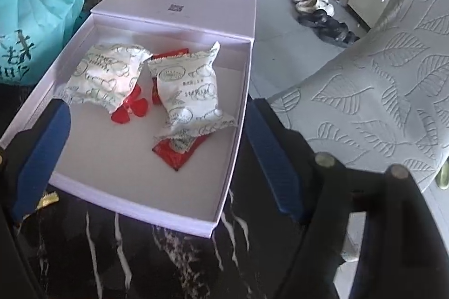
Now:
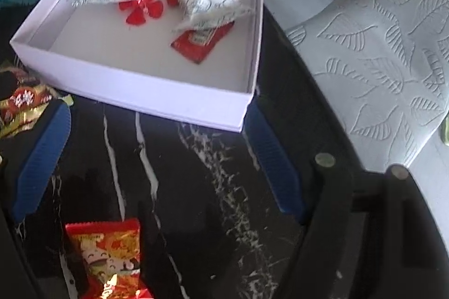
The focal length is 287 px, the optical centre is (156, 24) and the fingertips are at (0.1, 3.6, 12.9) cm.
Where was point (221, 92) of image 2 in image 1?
[189, 219]
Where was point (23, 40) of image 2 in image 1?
[10, 139]
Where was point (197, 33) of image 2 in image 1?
[178, 140]
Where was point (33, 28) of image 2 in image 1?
[20, 127]
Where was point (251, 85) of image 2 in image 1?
[219, 208]
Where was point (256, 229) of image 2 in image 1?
out of view
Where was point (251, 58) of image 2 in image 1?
[224, 178]
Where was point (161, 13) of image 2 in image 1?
[146, 111]
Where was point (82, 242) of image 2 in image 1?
out of view
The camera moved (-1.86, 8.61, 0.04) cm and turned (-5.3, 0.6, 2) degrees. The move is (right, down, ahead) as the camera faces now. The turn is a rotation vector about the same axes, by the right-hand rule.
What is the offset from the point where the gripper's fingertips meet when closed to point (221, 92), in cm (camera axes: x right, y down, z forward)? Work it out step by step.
Match in image 1: (189, 219)
Lens distortion: too large to triangulate
Depth by eye ≈ 19.9 cm
Right of the camera ≈ 4.6 cm
Down from the camera ≈ 4.9 cm
From the fingertips = (right, down, depth) − fingertips = (4.6, 4.9, 19.9) − (0.1, 3.6, 12.9) = (4.5, 1.3, 7.0) cm
Would closing now pinch that exact spot? no
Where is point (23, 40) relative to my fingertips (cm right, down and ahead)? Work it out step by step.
Match in image 1: (10, 139)
Lens distortion: too large to triangulate
Depth by eye ≈ 26.4 cm
Right of the camera ≈ -13.3 cm
Down from the camera ≈ 1.6 cm
From the fingertips = (right, down, depth) − fingertips = (-13.3, 1.6, 26.4) − (0.1, 3.6, 12.9) = (-13.4, -2.0, 13.5) cm
Would closing now pinch that exact spot? no
